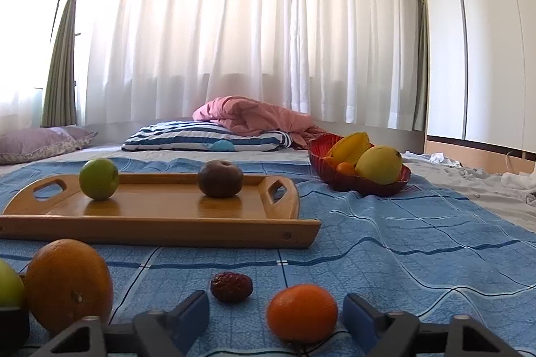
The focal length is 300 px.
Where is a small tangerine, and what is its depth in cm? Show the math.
Position in the image: (301, 313)
Opposite edges: (266, 314), (338, 314)
Apparent size = 338 - 266 = 72 px
True size ≈ 3.4 cm
Depth = focal length × true size / apparent size = 300 × 3.4 / 72 = 14.2 cm
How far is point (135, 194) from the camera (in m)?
0.394
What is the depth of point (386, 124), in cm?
171.2
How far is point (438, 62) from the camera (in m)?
1.324
